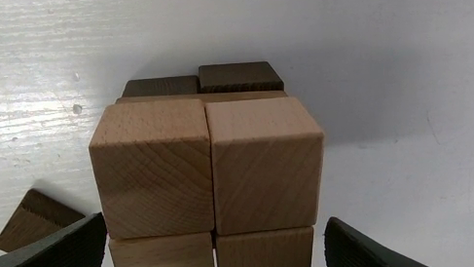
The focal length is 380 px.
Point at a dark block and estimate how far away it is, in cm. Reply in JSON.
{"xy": [252, 75], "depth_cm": 13.9}
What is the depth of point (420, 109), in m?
0.18
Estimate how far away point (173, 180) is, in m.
0.10
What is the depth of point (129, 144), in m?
0.09
